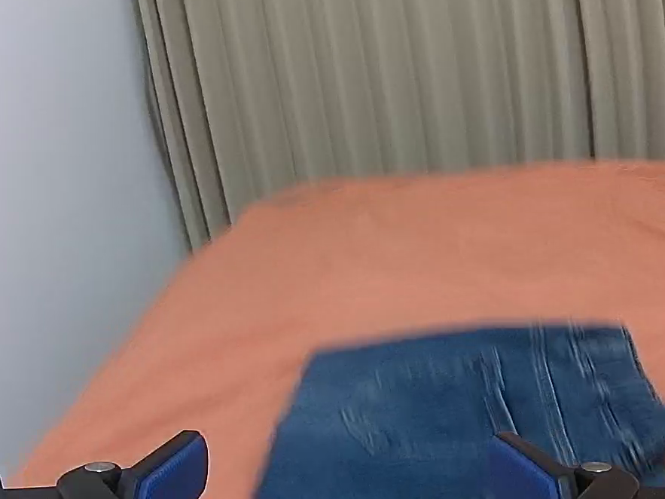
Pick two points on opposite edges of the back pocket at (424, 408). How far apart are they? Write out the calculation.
True size ≈ 13.4 cm
Edges: (342, 417), (505, 400)
Apparent size = √((505 − 342)² + (417 − 400)²) = 164 px
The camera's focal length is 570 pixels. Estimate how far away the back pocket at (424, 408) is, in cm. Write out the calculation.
Depth = focal length × true size ÷ apparent size = 570 × 13.4 ÷ 164 = 46.6 cm
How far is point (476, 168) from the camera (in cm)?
155.8
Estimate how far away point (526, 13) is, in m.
1.364
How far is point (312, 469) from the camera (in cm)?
41.9
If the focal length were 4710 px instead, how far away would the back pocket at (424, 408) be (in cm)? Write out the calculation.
Depth = focal length × true size ÷ apparent size = 4710 × 13.4 ÷ 164 = 384.8 cm
